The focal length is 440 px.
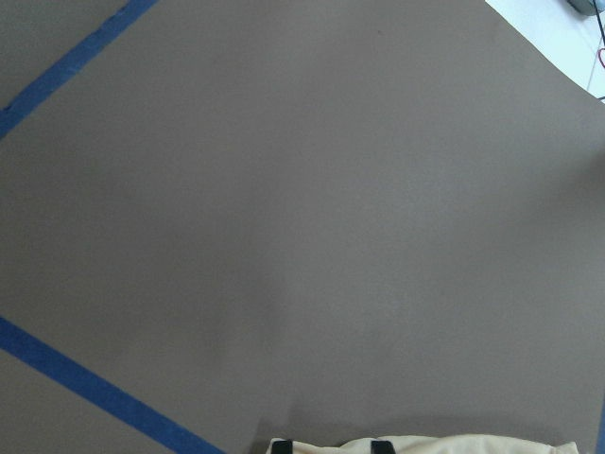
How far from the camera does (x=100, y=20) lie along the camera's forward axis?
23.2 cm

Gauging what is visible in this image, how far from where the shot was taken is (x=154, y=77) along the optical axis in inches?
9.27

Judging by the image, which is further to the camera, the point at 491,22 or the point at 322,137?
the point at 491,22

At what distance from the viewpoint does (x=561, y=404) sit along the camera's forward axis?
287 millimetres

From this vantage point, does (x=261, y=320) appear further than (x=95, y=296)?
Yes

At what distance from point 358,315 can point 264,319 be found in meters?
0.055

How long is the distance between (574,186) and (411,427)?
0.243m

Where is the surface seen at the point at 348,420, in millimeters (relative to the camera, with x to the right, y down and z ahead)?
(23, 98, 226)

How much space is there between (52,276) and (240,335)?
0.289 feet

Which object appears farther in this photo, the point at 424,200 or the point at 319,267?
the point at 424,200

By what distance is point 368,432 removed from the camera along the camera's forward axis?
9.00 inches

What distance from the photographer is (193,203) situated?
0.738ft

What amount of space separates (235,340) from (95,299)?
0.067 meters

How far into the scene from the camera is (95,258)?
20.0 cm

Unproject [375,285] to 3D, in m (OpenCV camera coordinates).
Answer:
(0.042, 0.032, 0.255)

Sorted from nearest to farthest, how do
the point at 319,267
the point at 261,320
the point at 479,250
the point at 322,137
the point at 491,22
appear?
the point at 261,320, the point at 319,267, the point at 322,137, the point at 479,250, the point at 491,22

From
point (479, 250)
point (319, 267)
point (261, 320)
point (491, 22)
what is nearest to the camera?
point (261, 320)

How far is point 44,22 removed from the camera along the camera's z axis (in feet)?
0.719

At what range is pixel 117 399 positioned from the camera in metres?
0.188

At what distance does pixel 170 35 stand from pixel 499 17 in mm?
286

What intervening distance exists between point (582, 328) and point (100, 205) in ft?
1.066

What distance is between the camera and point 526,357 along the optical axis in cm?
28.5

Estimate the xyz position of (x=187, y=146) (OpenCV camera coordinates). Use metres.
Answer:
(-0.061, -0.044, 0.232)
